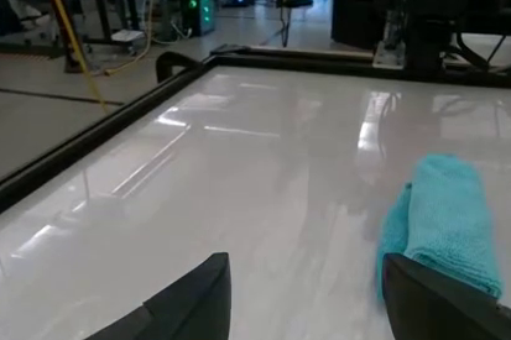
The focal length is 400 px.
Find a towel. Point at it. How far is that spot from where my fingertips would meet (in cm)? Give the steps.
Where the fingertips would meet: at (309, 278), depth ≈ 11.0 cm
Towel: at (444, 224), depth ≈ 26.5 cm
Forward = object depth − fingertip depth = 26.5 − 11.0 = 15.5 cm
Right of the fingertips ≈ 10.4 cm
Down from the fingertips ≈ -0.9 cm
Distance = √(forward² + right² + down²) = √(15.5² + 10.4² + (-0.9)²) = 18.7 cm
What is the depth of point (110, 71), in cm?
339.3
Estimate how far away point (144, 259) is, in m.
0.32
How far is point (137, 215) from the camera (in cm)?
36.5
